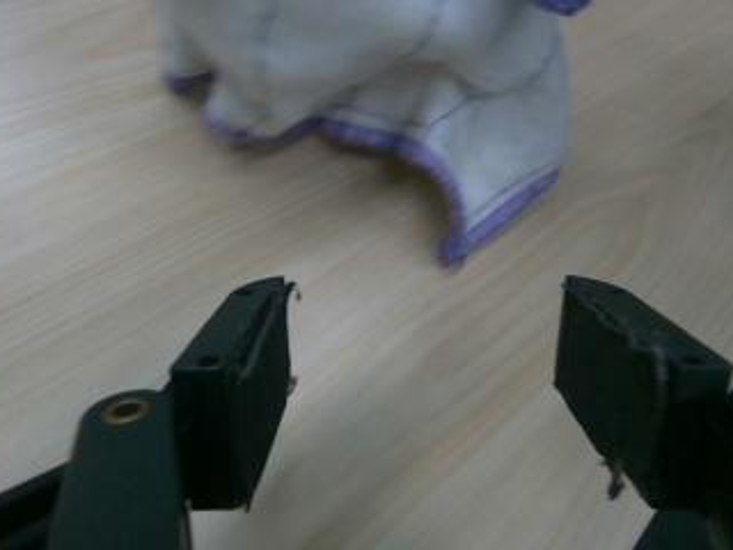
What's the distance to the spot at (72, 24) from the camera position (inches)? Answer in JSON.
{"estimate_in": 8}
What distance is the spot at (450, 358) from the camera at (inches)? Answer in JSON.
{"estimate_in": 6}
Given the spot at (17, 381) and the spot at (280, 122), return the one farther from the camera. Answer in JSON.
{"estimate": "spot at (280, 122)"}
Depth estimate for the spot at (459, 296), please. Use inches. Answer in JSON.
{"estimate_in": 6}
Assess if the spot at (225, 386) is at a larger distance from the camera than the spot at (546, 360). Answer in JSON.
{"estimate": false}
